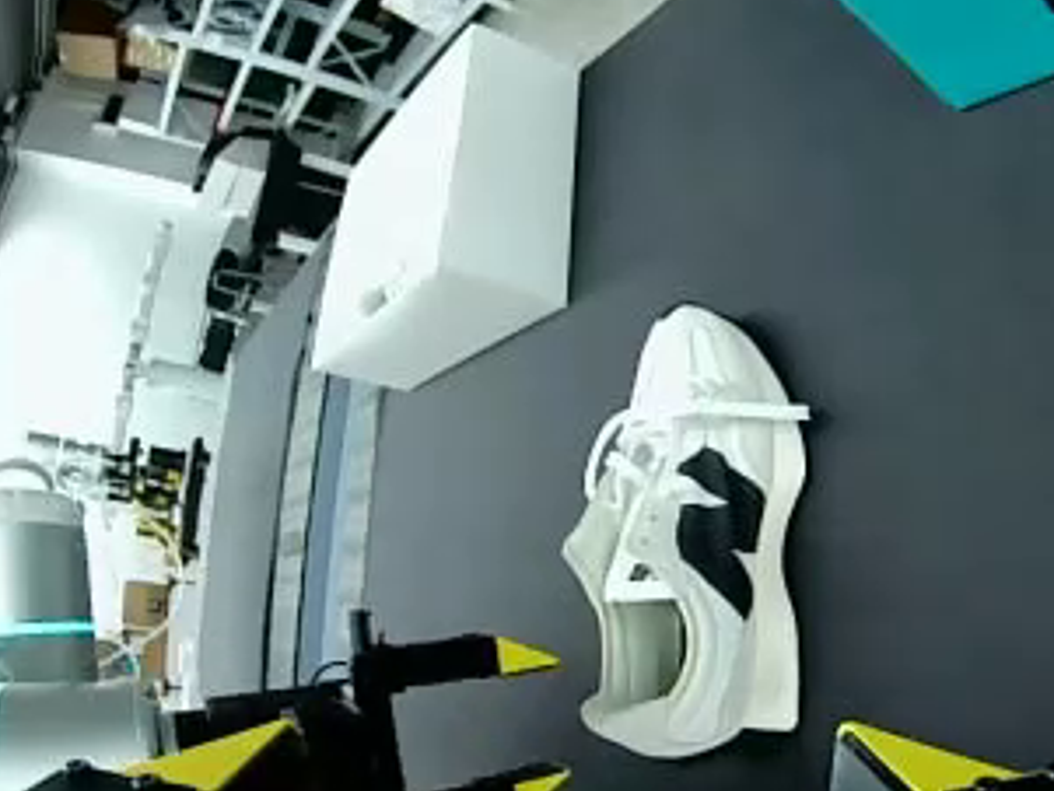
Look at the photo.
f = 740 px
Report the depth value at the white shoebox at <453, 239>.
61.9 cm

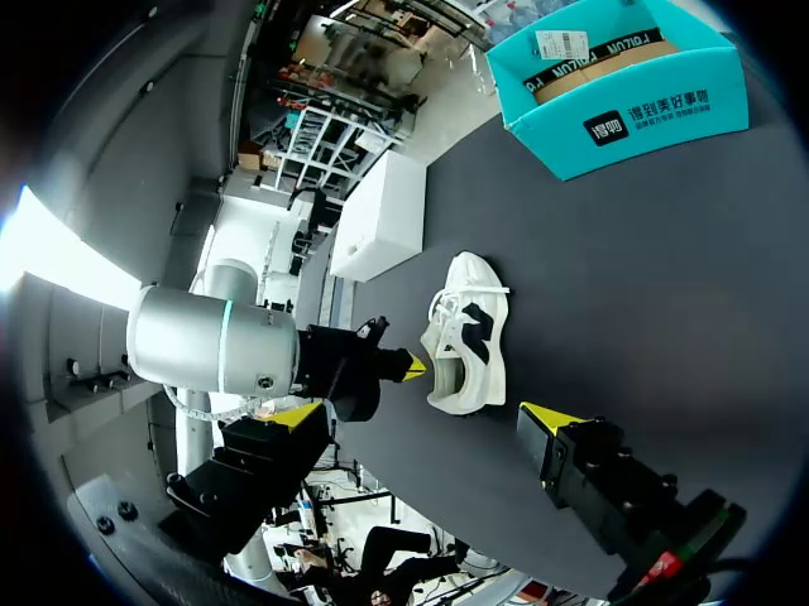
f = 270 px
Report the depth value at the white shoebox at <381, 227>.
61.9 cm

